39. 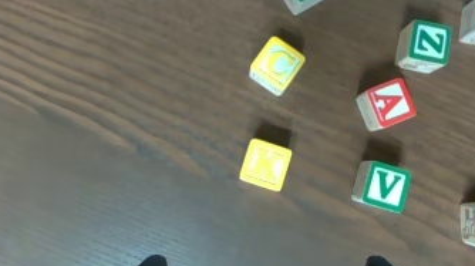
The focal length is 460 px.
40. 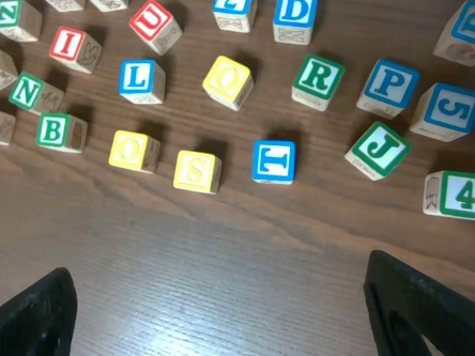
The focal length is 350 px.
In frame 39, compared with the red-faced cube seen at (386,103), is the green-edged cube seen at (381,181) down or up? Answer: down
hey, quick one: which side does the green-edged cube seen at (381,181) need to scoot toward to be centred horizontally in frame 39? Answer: left
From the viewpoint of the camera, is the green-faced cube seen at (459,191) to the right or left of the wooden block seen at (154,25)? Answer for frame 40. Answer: right
